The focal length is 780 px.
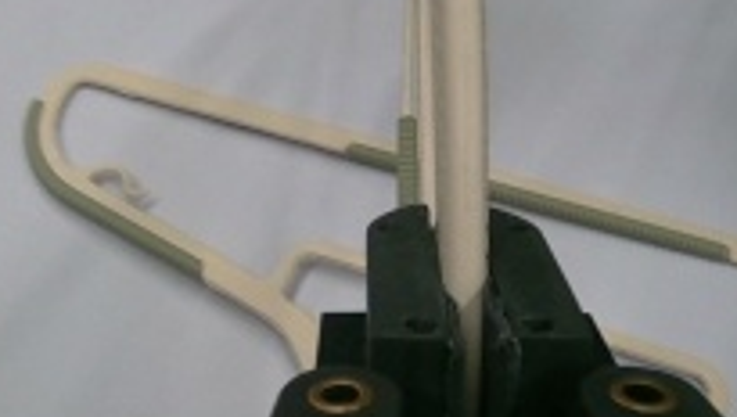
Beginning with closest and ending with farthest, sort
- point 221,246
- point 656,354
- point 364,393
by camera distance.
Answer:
1. point 364,393
2. point 656,354
3. point 221,246

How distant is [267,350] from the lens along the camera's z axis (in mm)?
260

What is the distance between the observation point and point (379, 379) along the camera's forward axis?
0.233ft

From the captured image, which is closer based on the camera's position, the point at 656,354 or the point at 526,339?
the point at 526,339

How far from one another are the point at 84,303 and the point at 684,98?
0.855ft

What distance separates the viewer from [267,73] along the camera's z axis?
0.346m

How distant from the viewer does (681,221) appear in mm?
296

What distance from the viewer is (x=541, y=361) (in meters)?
0.075

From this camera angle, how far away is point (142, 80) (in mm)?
337

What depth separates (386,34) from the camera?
1.196 feet

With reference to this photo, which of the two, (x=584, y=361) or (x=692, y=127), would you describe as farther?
(x=692, y=127)

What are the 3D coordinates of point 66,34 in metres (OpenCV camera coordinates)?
(-0.139, -0.080, 0.359)

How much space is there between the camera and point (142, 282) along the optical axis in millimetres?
276

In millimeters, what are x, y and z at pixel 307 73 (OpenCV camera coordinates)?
(-27, -59, 347)

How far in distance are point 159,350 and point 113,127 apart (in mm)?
109

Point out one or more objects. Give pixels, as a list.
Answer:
- lifted hanger [461, 156]

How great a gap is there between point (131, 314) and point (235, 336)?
37 millimetres
